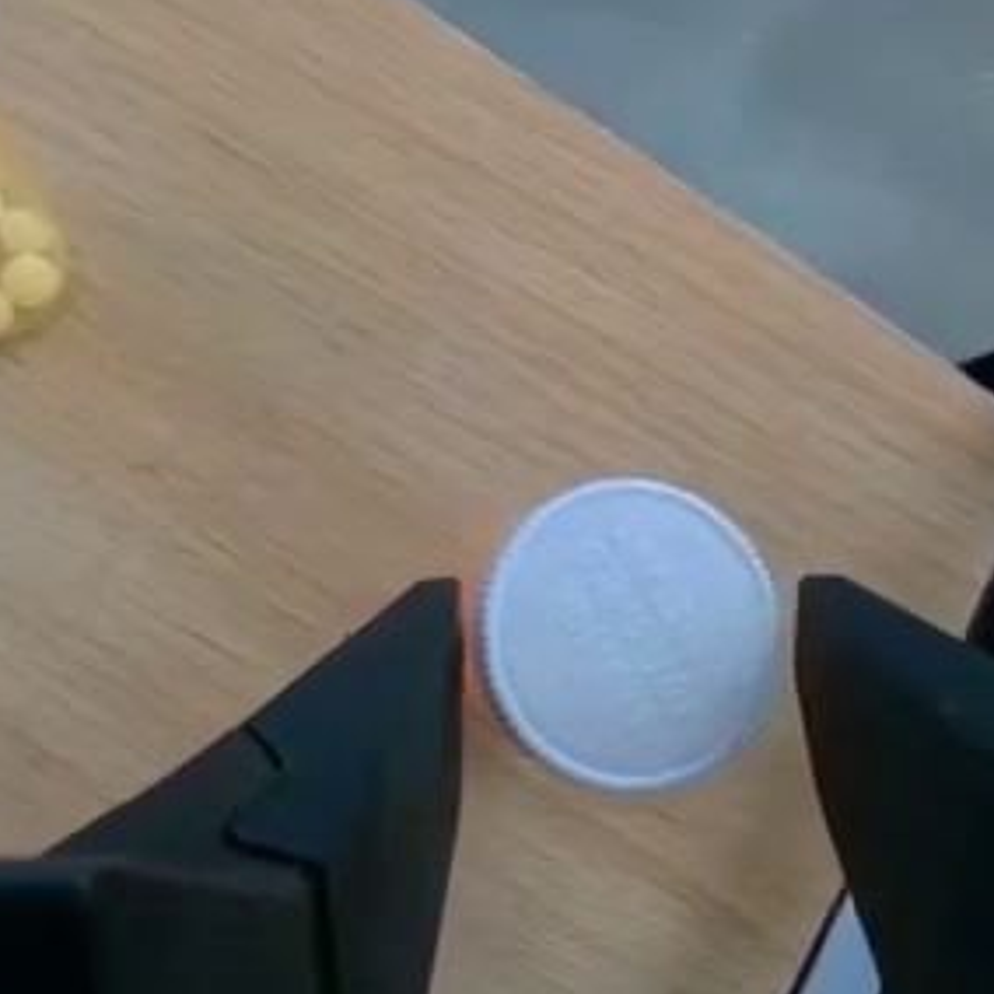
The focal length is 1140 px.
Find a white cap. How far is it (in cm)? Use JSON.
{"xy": [631, 586], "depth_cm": 9.7}
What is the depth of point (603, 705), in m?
0.10
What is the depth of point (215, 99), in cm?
16.2
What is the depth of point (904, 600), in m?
0.17
